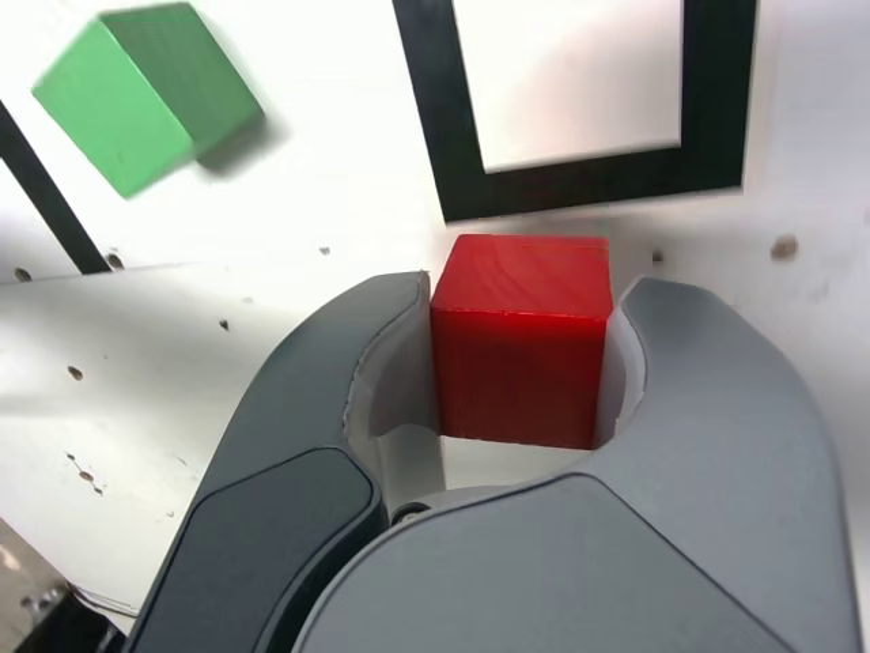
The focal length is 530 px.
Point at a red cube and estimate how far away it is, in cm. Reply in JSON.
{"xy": [519, 338], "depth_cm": 10.9}
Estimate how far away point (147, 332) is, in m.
0.274
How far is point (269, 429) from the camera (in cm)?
8.0
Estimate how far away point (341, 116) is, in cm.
18.2
